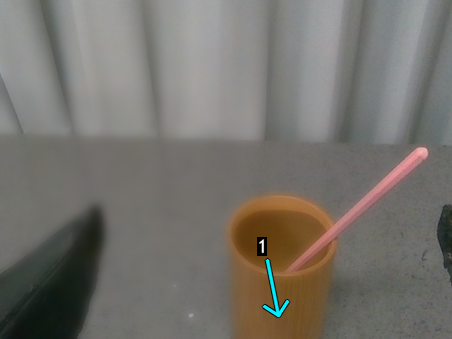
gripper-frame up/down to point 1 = 0.198 metres down
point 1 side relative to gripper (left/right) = right
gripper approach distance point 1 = 0.110 metres
